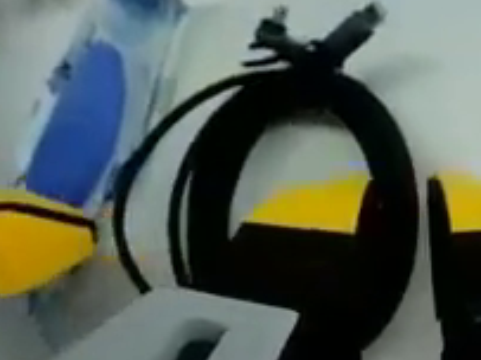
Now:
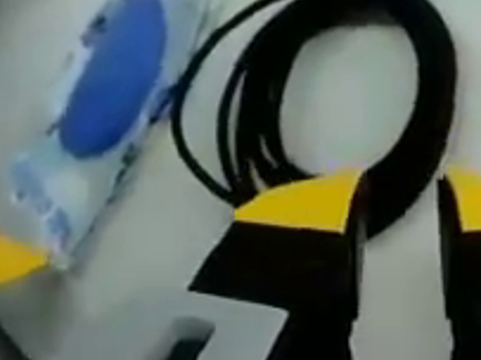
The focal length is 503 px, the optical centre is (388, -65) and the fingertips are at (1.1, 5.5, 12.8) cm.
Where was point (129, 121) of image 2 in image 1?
[87, 191]
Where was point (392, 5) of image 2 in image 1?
[344, 111]
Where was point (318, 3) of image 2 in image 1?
[268, 97]
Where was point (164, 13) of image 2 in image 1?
[123, 67]
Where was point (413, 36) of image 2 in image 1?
[365, 147]
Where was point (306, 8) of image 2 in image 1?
[256, 101]
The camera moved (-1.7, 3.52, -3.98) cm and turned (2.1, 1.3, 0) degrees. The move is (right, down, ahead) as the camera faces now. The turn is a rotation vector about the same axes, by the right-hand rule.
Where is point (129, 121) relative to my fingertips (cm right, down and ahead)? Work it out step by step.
Match in image 1: (87, 191)
Lens distortion: too large to triangulate
Depth by eye ≈ 22.2 cm
Right of the camera ≈ -13.4 cm
Down from the camera ≈ 9.6 cm
From the fingertips = (right, down, depth) − fingertips = (-13.4, 9.6, 22.2) − (1.1, 5.5, 12.8) = (-14.5, 4.1, 9.4) cm
Between the fingers? no
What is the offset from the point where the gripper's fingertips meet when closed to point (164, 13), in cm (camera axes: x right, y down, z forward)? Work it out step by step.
Match in image 1: (123, 67)
Lens distortion: too large to triangulate
Depth by eye ≈ 26.1 cm
Right of the camera ≈ -12.6 cm
Down from the camera ≈ 4.4 cm
From the fingertips = (right, down, depth) − fingertips = (-12.6, 4.4, 26.1) − (1.1, 5.5, 12.8) = (-13.7, -1.1, 13.3) cm
Between the fingers? no
